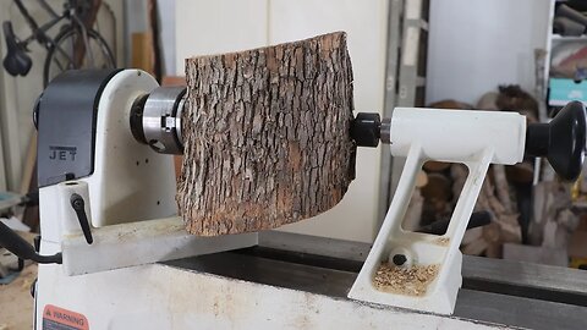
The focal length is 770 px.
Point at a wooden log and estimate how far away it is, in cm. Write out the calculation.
Position in the image: (267, 137)
Endpoints: (201, 235), (338, 32)
Size in pixels = sqrt((338 - 201)^2 + (235 - 32)^2) = 245 px
True size ≈ 29.9 cm
Depth = focal length * true size / size in pixels = 770 * 29.9 / 245 = 94.0 cm
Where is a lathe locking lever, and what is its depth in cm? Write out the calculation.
Position in the image: (82, 215)
Endpoints: (73, 193), (91, 243)
Size in pixels = sqrt((91 - 73)^2 + (243 - 193)^2) = 53 px
True size ≈ 6.5 cm
Depth = focal length * true size / size in pixels = 770 * 6.5 / 53 = 94.4 cm
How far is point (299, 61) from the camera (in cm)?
92.1
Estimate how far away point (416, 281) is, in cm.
90.6
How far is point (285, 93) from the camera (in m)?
0.922
